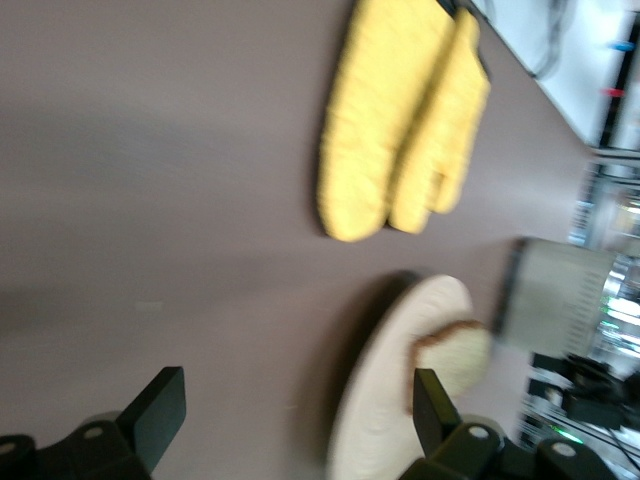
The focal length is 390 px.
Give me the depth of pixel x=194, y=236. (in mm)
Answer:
246
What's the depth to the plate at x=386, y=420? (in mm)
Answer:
494
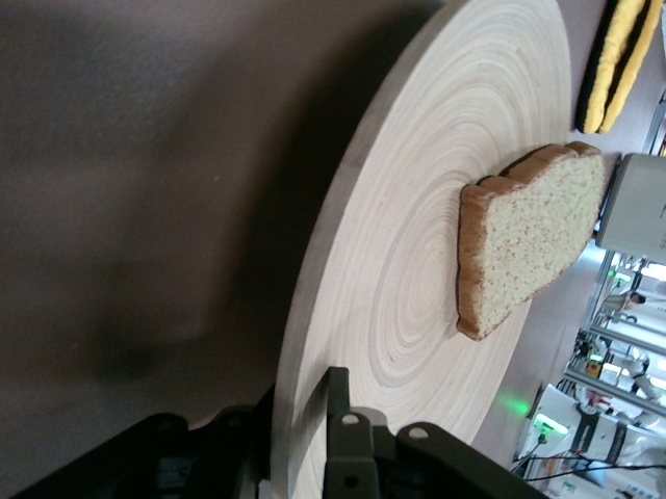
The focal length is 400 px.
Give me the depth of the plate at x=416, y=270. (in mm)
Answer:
223
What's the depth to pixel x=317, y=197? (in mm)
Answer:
165
